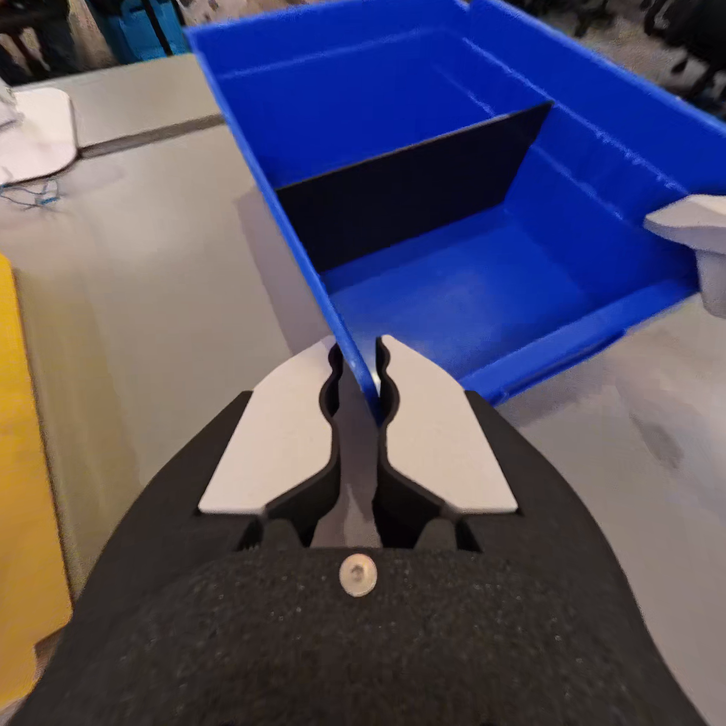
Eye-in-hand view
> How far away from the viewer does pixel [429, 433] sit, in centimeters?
Roughly 7.9 cm.
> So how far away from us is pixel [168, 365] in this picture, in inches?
Somewhere near 8.2 in.
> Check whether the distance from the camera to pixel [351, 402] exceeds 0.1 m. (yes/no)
yes
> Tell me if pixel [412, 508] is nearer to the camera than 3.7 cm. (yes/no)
no
